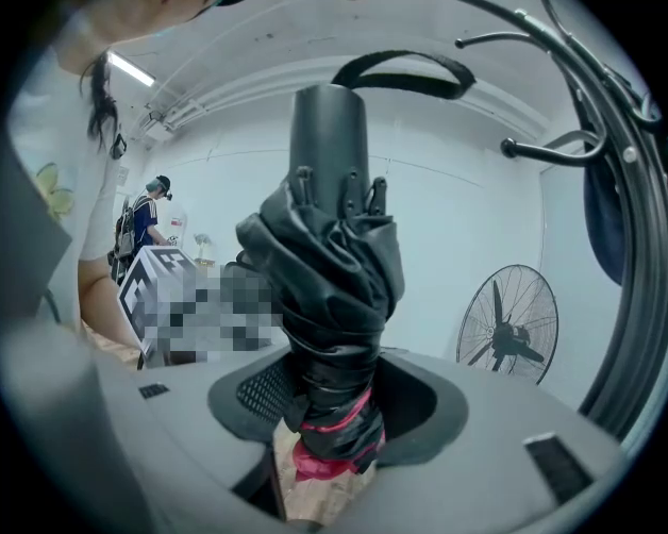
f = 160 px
What's the camera depth reading for pixel [415, 176]? Answer in millimetres.
Answer:
roughly 1203 mm
Find the distance between pixel [210, 212] and pixel [424, 352]. Answer in millimetres.
Answer:
roughly 2812 mm
Find the depth of pixel [467, 335]. Answer in millimetres.
Answer:
roughly 895 mm
